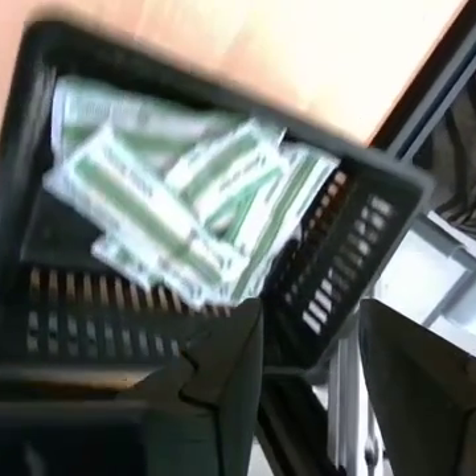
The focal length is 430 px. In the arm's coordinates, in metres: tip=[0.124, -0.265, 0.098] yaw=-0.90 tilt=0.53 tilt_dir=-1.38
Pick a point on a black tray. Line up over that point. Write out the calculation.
Black tray: pixel (4, 286)
Spot straight below the gripper: (178, 176)
Offset right in the picture: about -0.075 m
Offset up in the picture: about -0.032 m
Picture right, in the arm's axes = (cos(yaw), sin(yaw)) = (cos(-0.90), sin(-0.90)) = (0.622, -0.783)
Picture up, in the arm's axes = (-sin(yaw), cos(yaw)) = (0.783, 0.622)
Move = offset right * picture right + offset up * picture up = -0.075 * (0.622, -0.783) + (-0.032) * (0.783, 0.622) = (-0.072, 0.039) m
Goal = tip + move = (0.124, -0.265) + (-0.072, 0.039) = (0.052, -0.226) m
Distance to move = sqrt((-0.072)^2 + 0.039^2) = 0.082 m
Already lined up (within 0.02 m)? 0.082 >= 0.02, so no
